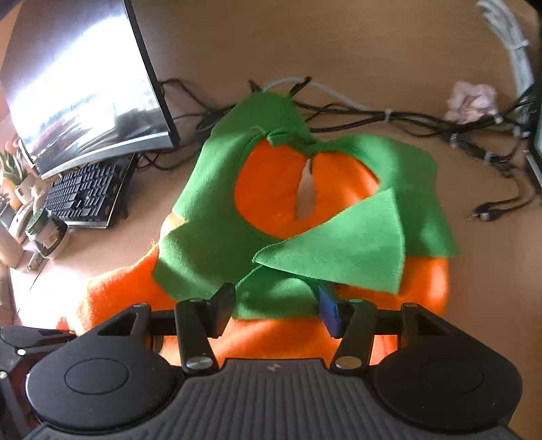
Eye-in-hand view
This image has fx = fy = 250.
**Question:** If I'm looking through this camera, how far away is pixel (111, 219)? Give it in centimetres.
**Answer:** Roughly 31.4 centimetres from the viewpoint.

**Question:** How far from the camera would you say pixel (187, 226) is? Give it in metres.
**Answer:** I'd say 0.184 metres.

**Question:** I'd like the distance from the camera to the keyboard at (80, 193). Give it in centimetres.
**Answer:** I'd say 35.3 centimetres.

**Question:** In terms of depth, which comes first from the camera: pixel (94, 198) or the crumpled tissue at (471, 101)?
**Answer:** The crumpled tissue at (471, 101) is closest.

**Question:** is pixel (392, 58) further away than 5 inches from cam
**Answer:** Yes

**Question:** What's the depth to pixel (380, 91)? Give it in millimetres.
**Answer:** Roughly 282 millimetres from the viewpoint.

